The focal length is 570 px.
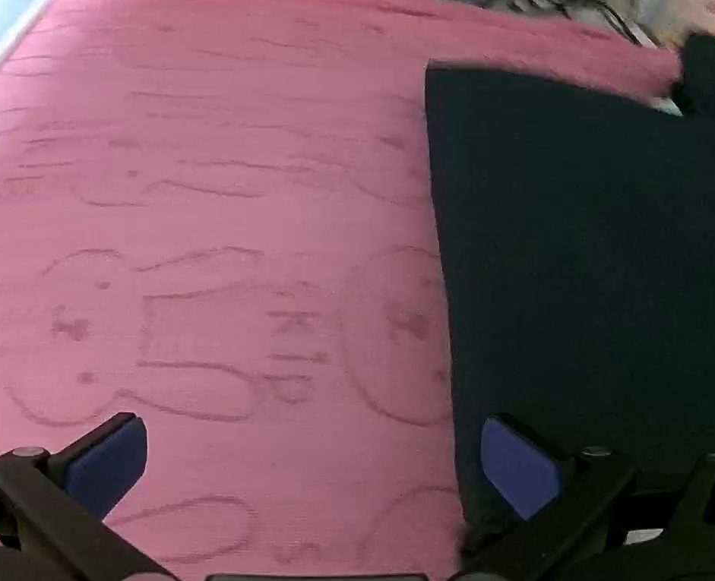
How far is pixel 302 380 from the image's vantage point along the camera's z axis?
19.8cm

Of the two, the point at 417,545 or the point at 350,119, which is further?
the point at 350,119

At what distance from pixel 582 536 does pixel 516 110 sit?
22.9 cm

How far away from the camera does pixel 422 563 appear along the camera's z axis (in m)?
0.171

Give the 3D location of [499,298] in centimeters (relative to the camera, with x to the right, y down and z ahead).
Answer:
(5.3, 0.3, 20.9)

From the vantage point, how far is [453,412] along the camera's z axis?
0.195 meters

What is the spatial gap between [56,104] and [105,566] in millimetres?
259

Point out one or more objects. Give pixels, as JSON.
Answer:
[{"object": "dark navy cloth garment", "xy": [646, 264]}]

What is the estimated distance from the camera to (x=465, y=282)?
0.215 m

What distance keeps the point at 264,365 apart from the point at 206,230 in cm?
6.3

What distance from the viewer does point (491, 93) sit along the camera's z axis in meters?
0.265

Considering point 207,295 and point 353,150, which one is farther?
point 353,150

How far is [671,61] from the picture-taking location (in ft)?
1.143

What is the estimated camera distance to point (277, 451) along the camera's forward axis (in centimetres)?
18.4

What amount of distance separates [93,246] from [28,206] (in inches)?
1.64

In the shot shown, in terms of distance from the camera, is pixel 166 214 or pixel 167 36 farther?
pixel 167 36

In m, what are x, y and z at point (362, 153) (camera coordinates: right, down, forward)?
(0.003, -0.063, 0.257)

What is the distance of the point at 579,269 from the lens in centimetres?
21.6
